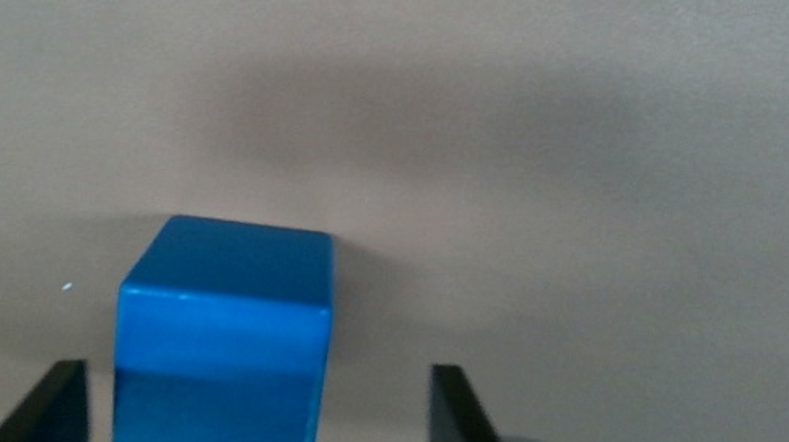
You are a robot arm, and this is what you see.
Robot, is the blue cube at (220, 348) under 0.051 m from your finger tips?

yes

